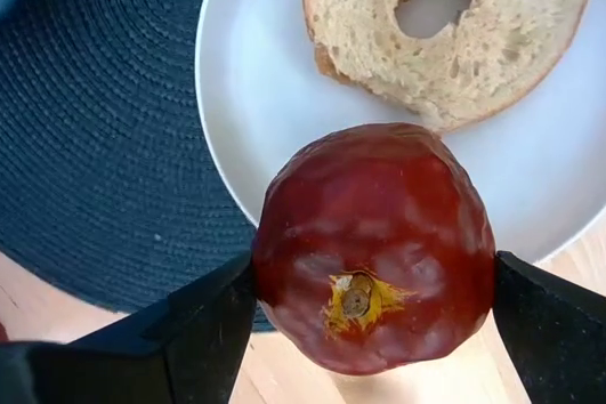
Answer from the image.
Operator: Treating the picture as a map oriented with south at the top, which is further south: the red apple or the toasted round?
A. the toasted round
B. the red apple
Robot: A.
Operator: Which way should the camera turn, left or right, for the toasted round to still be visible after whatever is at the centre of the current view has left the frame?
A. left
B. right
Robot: B.
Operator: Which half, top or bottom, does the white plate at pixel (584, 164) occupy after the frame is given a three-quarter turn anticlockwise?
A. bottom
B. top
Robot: A.
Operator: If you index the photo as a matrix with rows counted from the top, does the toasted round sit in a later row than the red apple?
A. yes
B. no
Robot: B.
